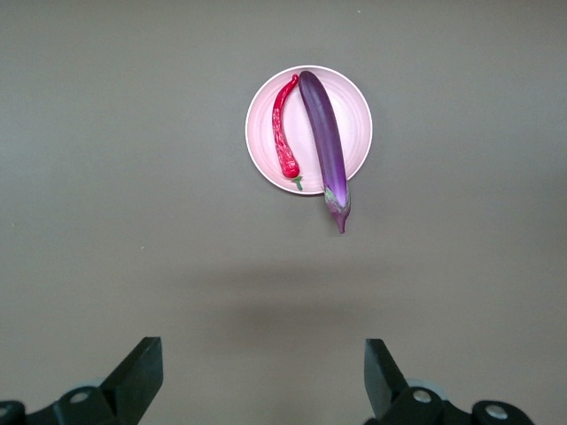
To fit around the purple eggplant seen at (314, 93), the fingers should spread 3.6cm.
